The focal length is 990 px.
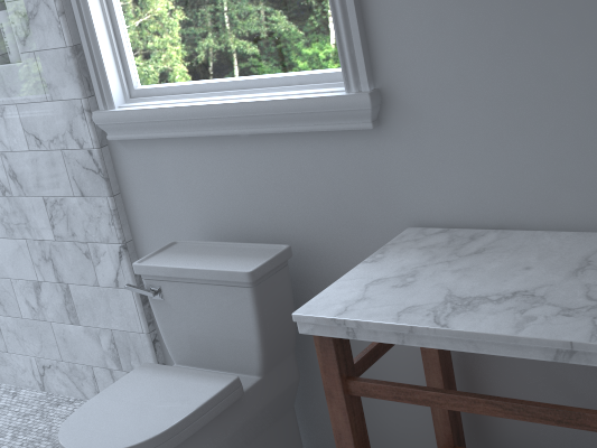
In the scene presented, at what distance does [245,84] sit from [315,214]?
16.3 inches

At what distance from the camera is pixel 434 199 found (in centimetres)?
253

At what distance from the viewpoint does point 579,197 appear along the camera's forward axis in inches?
90.4

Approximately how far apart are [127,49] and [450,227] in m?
1.16

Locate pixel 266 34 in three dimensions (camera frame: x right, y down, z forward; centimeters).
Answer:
(-47, -276, 1449)

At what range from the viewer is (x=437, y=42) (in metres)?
2.36

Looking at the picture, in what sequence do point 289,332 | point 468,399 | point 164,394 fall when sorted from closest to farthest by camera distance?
point 468,399 → point 164,394 → point 289,332

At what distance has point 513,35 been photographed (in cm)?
225

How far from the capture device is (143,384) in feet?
8.87

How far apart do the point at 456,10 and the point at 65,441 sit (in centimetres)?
142

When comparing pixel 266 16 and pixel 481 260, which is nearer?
pixel 481 260

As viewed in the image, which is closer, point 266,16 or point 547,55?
point 547,55

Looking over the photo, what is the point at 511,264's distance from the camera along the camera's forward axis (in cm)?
220

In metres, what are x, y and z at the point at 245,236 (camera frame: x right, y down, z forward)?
(-0.16, 0.04, 2.95)

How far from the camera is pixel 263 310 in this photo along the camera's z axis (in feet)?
8.78

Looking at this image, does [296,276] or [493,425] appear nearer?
[493,425]

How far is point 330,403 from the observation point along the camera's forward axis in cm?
225

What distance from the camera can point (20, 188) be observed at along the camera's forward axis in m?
5.52

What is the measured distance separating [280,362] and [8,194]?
3.17m

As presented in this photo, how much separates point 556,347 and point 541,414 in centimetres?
19

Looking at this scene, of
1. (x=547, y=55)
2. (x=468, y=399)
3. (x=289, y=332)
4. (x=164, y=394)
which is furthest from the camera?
(x=289, y=332)

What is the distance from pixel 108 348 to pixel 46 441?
2.26 ft

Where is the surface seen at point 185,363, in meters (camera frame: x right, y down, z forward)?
(-0.33, 0.41, 2.90)
